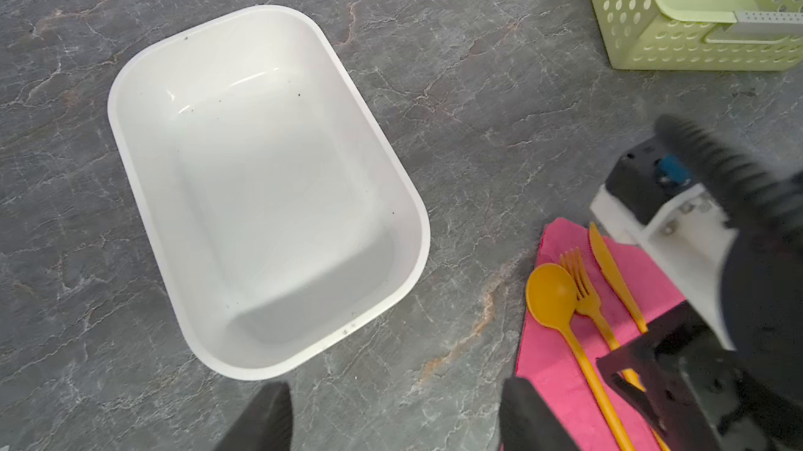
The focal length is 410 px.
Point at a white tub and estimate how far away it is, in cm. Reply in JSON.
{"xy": [264, 192], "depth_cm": 33.8}
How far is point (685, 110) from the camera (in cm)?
40.1
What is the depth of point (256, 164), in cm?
34.6
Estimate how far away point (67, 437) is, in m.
0.272
